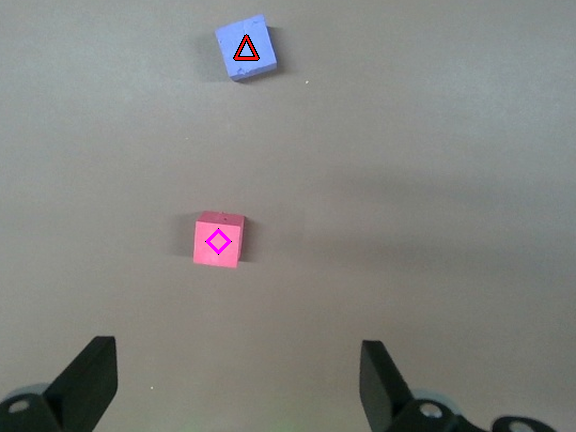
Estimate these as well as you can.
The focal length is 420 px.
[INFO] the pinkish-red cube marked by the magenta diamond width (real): 6.5 centimeters
